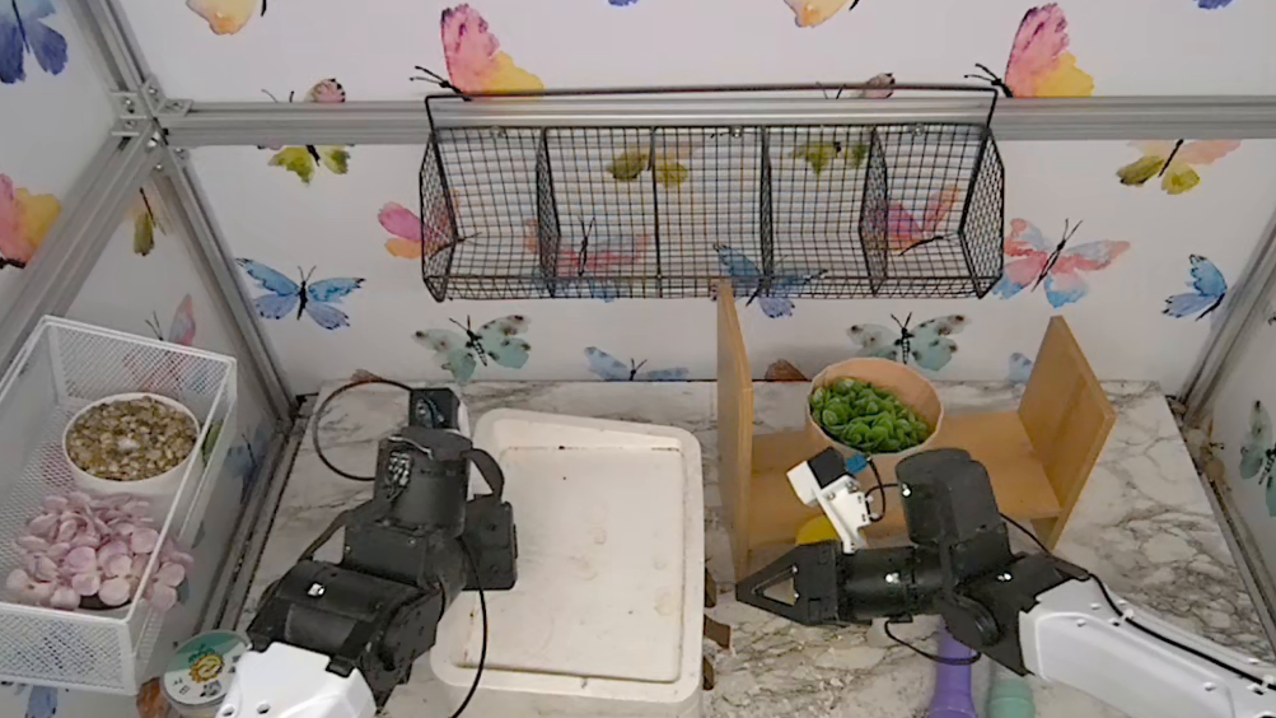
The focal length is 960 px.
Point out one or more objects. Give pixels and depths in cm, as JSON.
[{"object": "white bowl of nuts", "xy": [124, 442], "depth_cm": 73.6}, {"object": "pink petal pile", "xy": [75, 548], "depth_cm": 63.6}]
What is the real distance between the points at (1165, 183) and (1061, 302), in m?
0.172
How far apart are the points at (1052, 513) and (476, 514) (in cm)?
64.9
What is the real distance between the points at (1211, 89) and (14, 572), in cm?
113.1
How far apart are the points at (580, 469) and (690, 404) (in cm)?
40.7
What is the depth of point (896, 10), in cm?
90.4
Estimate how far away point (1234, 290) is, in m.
1.135
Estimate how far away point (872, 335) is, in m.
1.231
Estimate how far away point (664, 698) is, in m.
0.697
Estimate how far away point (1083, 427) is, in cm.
95.7
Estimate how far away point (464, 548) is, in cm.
65.0
